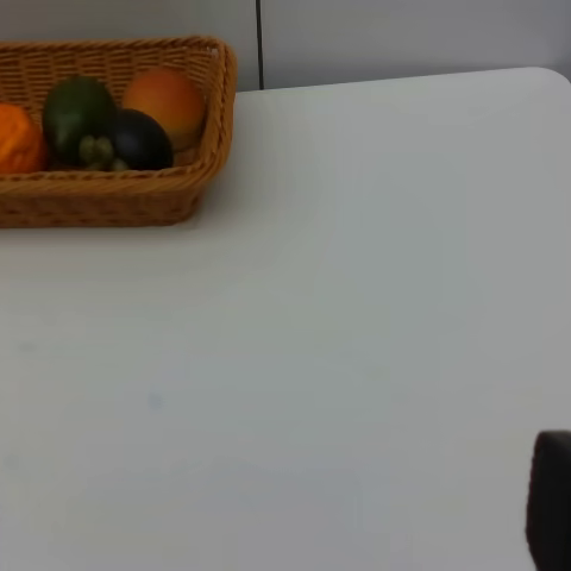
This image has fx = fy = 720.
Measured at the fingertips, my distance to the dark purple mangosteen at 133,139 is 17 inches.
